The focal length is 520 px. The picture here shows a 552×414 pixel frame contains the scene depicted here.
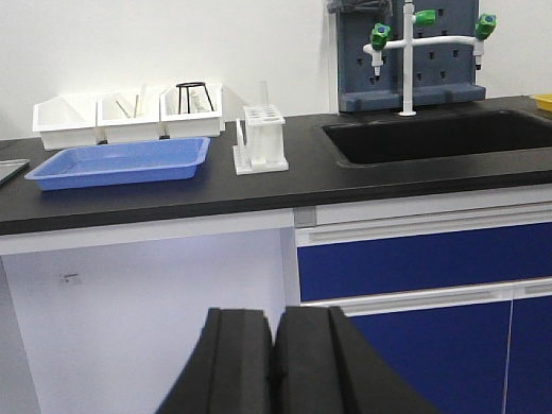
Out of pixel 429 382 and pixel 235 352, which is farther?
pixel 429 382

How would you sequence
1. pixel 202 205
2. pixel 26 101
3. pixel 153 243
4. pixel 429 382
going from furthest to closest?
pixel 26 101
pixel 153 243
pixel 429 382
pixel 202 205

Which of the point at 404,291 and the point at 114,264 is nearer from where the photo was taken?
the point at 404,291

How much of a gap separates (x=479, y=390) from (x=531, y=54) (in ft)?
3.386

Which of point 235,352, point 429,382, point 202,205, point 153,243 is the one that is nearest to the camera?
point 235,352

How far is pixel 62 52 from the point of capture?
146.8 centimetres

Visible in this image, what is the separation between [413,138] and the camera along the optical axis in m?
1.391

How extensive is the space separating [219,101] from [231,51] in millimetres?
235

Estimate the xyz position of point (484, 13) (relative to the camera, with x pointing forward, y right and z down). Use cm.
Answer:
(152.3, 59.6, -55.5)

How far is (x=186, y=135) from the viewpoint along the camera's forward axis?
135.0 cm

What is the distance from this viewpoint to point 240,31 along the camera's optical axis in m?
1.482

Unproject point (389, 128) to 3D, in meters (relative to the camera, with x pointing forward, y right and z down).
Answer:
(1.378, 0.294, -0.204)

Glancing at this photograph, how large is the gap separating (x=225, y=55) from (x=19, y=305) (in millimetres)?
853

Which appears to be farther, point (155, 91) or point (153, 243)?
point (155, 91)

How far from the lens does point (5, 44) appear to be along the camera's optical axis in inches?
57.11

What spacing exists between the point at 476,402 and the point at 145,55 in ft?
3.917

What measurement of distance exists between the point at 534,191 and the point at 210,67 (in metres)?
0.944

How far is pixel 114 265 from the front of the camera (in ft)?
4.199

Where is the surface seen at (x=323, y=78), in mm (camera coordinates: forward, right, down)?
(1539, 138, -377)

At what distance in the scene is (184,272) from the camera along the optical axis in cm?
130.0

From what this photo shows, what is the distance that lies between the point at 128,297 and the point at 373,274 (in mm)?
660

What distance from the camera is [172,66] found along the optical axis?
1499 mm

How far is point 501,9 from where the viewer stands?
1.524m
